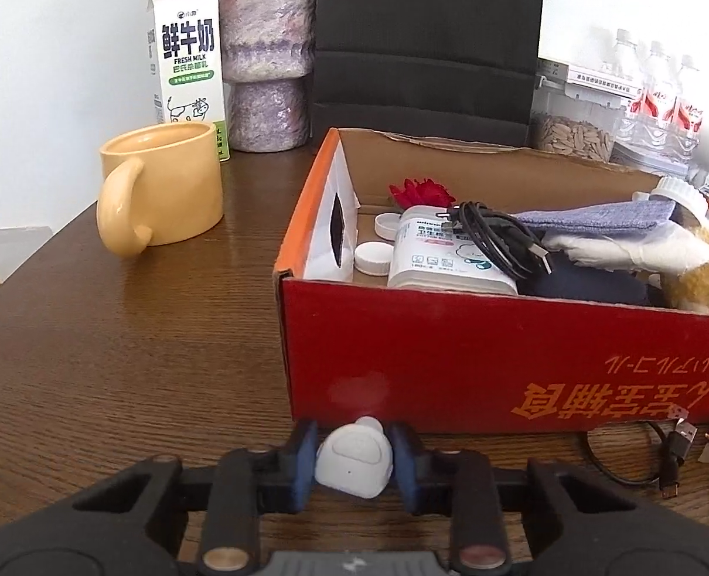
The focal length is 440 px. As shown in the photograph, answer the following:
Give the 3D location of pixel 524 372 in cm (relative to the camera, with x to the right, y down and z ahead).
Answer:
(6.0, 2.9, 14.5)

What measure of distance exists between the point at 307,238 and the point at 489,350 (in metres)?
0.077

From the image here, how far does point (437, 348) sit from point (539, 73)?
46.0 cm

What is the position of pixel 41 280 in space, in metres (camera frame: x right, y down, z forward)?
(-0.236, -0.010, 0.270)

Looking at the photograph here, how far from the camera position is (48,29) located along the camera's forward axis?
50.9 centimetres

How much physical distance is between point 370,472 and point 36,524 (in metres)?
0.105

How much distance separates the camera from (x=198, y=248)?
30.5 cm

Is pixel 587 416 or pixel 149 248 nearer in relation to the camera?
pixel 587 416

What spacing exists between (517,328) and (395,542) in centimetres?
8.4

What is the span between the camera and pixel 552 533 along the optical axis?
6.6 cm

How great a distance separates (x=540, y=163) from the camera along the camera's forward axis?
324 mm

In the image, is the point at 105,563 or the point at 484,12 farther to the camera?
the point at 484,12

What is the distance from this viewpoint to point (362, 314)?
0.133 m

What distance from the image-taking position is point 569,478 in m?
0.083

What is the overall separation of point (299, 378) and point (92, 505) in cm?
8.9

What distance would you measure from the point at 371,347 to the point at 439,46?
42.7cm

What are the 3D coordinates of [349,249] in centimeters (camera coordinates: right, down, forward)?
(-0.3, -2.4, 27.2)

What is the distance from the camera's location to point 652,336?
0.133 m

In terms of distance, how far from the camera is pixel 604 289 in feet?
0.624

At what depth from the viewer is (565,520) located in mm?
64

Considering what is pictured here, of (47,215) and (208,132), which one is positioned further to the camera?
(47,215)

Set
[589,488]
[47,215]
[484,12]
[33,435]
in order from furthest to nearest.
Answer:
[47,215]
[484,12]
[33,435]
[589,488]

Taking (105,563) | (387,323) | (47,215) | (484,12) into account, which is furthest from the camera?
(47,215)
